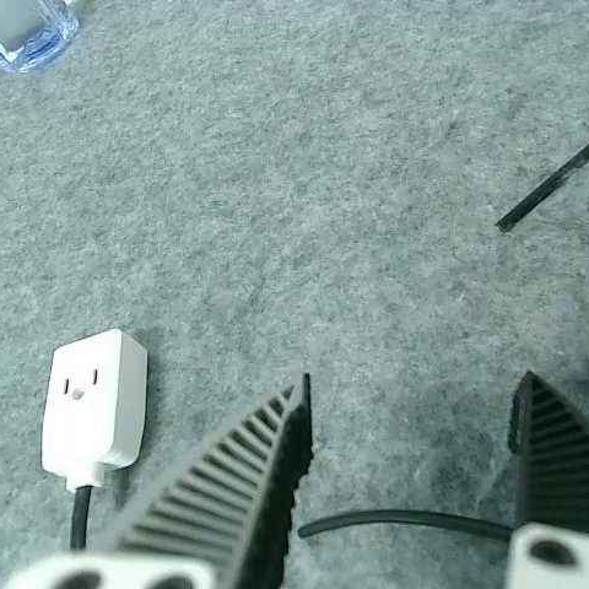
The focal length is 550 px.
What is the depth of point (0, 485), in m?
0.194
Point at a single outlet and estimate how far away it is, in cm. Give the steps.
Position in the image: (93, 399)
Opposite edges: (86, 486), (104, 332)
Apparent size = sqrt((104 - 86)^2 + (486 - 332)^2) = 155 px
Actual size: about 4.9 cm
Depth = focal length * actual size / apparent size = 550 * 4.9 / 155 = 17.4 cm
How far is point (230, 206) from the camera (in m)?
0.223
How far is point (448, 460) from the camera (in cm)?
16.0
